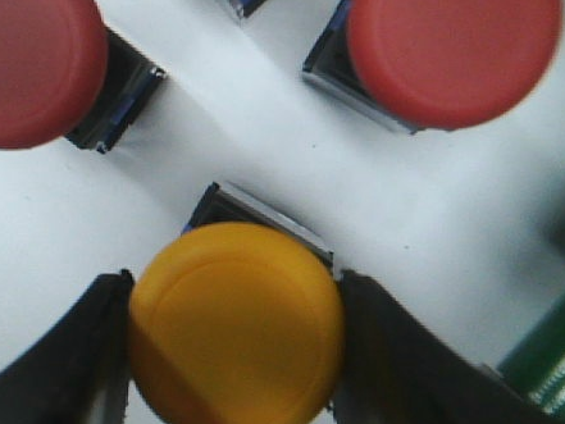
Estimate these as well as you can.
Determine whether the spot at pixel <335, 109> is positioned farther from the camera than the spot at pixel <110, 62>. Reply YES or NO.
YES
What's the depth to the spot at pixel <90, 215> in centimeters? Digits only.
19.0
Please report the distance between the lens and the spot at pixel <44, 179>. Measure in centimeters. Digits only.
18.8
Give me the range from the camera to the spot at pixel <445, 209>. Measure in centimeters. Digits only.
19.6
